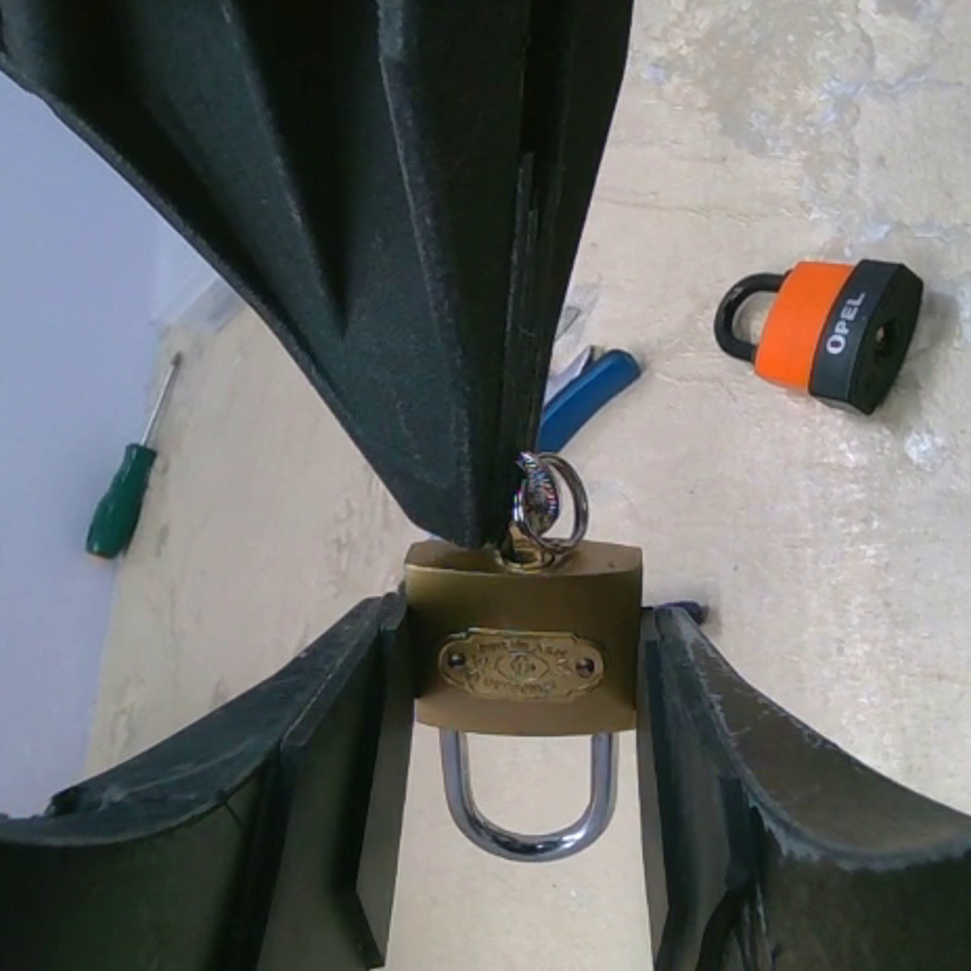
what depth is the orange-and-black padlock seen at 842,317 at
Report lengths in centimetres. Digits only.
27.5
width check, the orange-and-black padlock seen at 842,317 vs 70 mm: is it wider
nope
